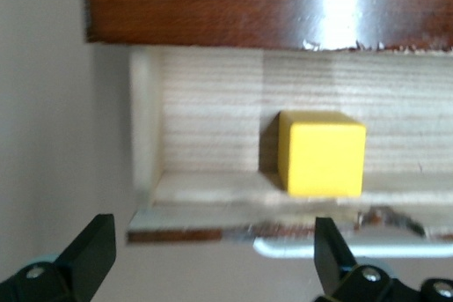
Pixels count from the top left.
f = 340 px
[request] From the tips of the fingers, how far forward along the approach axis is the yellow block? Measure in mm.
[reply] The yellow block: 54 mm.
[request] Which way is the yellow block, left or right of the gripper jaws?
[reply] It's right for the yellow block.
